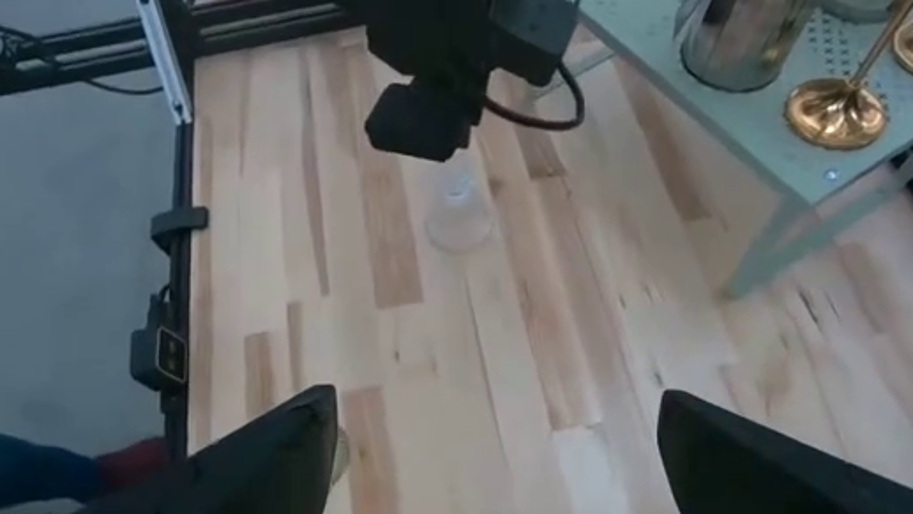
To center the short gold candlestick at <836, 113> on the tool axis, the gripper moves 10in to the right and 2in up.
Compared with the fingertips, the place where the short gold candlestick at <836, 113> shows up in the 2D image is higher.
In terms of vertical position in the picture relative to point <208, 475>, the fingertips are further up.
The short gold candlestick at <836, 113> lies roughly 17in from the fingertips.
